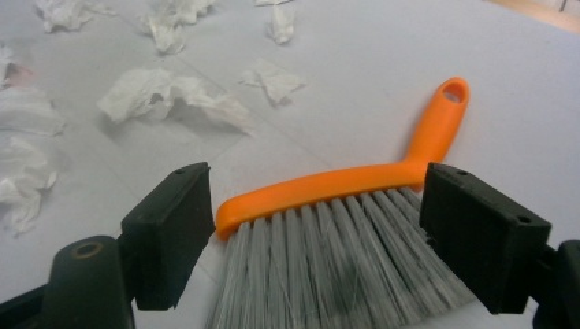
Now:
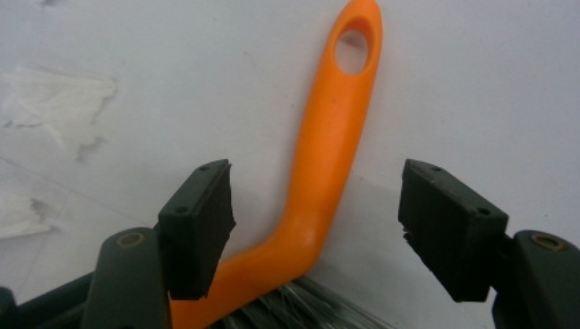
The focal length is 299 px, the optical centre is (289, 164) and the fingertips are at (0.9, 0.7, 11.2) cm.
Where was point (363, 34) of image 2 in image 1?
[458, 92]
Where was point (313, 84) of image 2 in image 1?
[428, 104]
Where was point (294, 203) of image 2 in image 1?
[413, 151]
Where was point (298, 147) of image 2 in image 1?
[417, 129]
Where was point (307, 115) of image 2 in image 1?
[423, 116]
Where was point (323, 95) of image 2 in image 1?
[436, 106]
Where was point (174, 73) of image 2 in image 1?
[341, 87]
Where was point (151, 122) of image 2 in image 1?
[322, 103]
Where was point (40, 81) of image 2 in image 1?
[271, 67]
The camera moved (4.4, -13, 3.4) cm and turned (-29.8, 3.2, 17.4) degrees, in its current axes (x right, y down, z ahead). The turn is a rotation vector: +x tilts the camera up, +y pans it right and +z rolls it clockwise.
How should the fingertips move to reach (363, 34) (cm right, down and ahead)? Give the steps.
Match in image 1: (458, 92)
Lens distortion: small
With the camera's turn undone = (458, 92) rotated by (29.8, -3.2, -17.4) degrees = (429, -182)
Disparity in y = -182 - 34 = -216 px
Pixels from centre = -182 - 164 = -346 px
Depth = (focal length · move down - pixels from centre · move ahead) / disparity = (299 · (-13) - (-346) · 3.4) / (-216) = (-3887 - (-1176.4)) / (-216) = -2710.6 / (-216) = 12.5 cm
Right of the camera = (x - centre x) · depth / focal length = (363 - 289) · 12.5 / 299 = 3.1 cm
Down from the camera = (y - centre y) · depth / focal length = (34 - 164) · 12.5 / 299 = -5.4 cm
Offset = (right, down, depth) - fingertips = (3.1, -5.4, 12.5) - (0.9, 0.7, 11.2) = (2.2, -6.1, 1.3) cm
Between the fingers? no
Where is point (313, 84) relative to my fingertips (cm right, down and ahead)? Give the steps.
Match in image 1: (428, 104)
Lens distortion: small
With the camera's turn undone = (428, 104) rotated by (29.8, -3.2, -17.4) degrees = (392, -146)
Disparity in y = -146 - 84 = -230 px
Pixels from centre = -146 - 164 = -310 px
Depth = (focal length · move down - pixels from centre · move ahead) / disparity = (299 · (-13) - (-310) · 3.4) / (-230) = (-3887 - (-1054)) / (-230) = -2833 / (-230) = 12.3 cm
Right of the camera = (x - centre x) · depth / focal length = (313 - 289) · 12.3 / 299 = 1.0 cm
Down from the camera = (y - centre y) · depth / focal length = (84 - 164) · 12.3 / 299 = -3.3 cm
Offset = (right, down, depth) - fingertips = (1.0, -3.3, 12.3) - (0.9, 0.7, 11.2) = (0.1, -4.0, 1.1) cm
Between the fingers? no
